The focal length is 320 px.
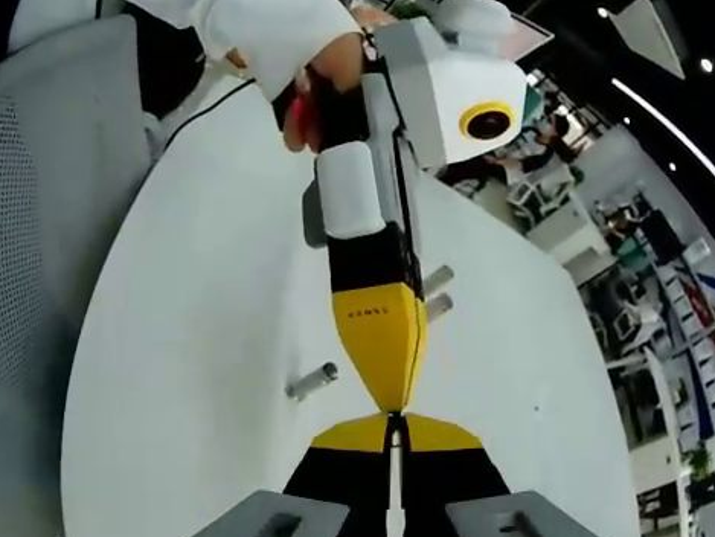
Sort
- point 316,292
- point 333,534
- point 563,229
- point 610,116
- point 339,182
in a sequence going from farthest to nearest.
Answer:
point 610,116 → point 563,229 → point 316,292 → point 339,182 → point 333,534

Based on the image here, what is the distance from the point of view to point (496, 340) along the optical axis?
46.3 cm

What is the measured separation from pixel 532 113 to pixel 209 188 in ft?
5.821

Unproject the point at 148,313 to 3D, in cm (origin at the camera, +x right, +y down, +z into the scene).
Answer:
(-16.5, 3.4, 21.4)

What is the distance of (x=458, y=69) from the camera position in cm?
11.0

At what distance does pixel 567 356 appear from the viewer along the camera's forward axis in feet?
2.009

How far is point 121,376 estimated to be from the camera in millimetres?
176

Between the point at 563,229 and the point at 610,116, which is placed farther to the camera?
the point at 610,116

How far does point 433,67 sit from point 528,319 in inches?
23.04

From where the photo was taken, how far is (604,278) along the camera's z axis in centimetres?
320.1

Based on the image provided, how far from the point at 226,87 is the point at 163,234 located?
0.307 metres

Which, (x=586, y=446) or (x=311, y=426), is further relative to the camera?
(x=586, y=446)

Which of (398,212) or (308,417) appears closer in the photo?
(398,212)

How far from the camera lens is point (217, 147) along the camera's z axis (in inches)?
13.78

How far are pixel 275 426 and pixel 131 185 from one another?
262mm

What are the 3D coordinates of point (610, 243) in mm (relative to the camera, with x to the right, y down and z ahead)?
(3092, -323, 3068)

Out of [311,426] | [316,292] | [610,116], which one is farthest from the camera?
[610,116]

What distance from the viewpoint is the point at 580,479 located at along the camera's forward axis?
396 mm

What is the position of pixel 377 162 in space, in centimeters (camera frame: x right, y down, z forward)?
(0.7, -3.8, 11.2)

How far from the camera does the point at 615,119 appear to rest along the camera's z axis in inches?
151.67

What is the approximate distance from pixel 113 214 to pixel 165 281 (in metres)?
0.092

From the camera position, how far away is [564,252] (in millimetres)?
2908

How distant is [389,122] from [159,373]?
0.727 feet
